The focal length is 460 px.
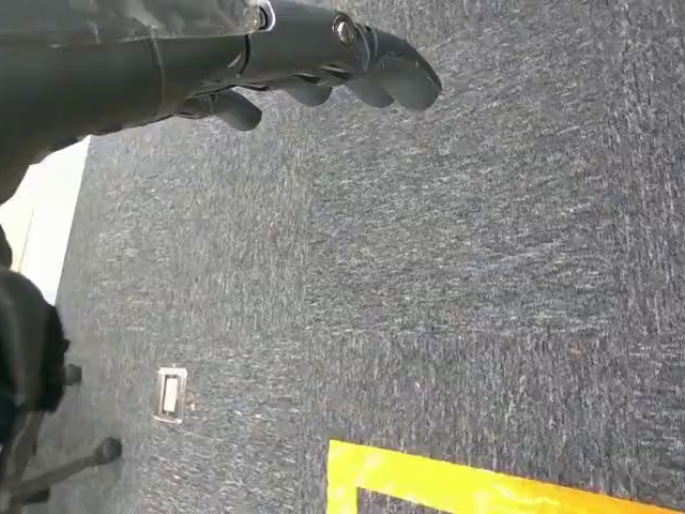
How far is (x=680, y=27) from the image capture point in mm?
548

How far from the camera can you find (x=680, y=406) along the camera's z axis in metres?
0.471

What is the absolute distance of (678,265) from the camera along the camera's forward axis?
1.630 ft

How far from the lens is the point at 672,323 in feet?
1.603

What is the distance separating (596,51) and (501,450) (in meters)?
0.526

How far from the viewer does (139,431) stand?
115.5 centimetres

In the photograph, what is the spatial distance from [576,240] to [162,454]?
3.289 feet

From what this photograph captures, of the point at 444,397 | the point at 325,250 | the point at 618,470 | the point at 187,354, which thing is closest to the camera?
the point at 618,470

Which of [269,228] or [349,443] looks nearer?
[349,443]

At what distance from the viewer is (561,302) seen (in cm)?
56.4

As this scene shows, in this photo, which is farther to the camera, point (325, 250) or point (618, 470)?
point (325, 250)

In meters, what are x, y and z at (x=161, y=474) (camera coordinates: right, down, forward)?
(-0.427, 0.513, 1.057)

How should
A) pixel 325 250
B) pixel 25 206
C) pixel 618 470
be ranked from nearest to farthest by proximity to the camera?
pixel 618 470
pixel 325 250
pixel 25 206

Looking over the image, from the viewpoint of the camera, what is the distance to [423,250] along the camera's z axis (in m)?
0.708

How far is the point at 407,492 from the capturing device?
64.4 centimetres

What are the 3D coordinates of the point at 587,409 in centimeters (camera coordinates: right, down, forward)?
(27.7, 17.3, 52.3)

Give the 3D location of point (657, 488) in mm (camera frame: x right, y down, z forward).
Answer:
(319, 235, 468)

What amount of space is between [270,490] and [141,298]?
701mm

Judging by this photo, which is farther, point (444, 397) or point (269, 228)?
point (269, 228)

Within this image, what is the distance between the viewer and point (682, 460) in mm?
460

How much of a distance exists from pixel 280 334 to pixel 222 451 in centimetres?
28.7

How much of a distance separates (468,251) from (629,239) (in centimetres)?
19.8

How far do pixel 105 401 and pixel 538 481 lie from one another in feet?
3.957
